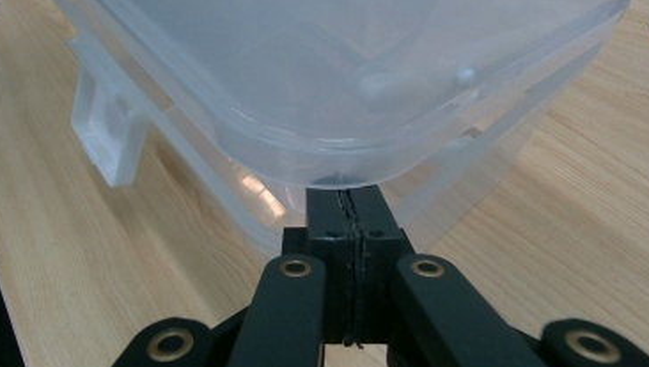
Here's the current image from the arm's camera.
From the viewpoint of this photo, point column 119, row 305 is 21.4cm away.
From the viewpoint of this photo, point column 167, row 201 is 25.3cm away.
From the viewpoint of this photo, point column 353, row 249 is 8.1cm away.
